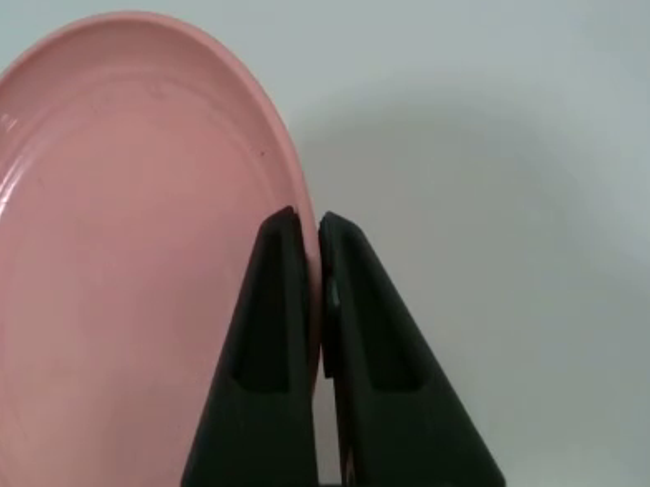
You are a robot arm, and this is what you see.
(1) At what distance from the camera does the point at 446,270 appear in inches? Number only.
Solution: 8.4
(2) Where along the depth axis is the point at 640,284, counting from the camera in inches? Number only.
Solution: 7.4
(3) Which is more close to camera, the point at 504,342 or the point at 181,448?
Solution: point at 181,448
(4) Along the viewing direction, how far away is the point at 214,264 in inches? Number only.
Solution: 5.5
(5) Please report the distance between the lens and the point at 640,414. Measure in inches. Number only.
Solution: 6.8
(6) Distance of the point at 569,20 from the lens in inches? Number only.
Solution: 9.2
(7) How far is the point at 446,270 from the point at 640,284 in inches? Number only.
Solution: 2.5
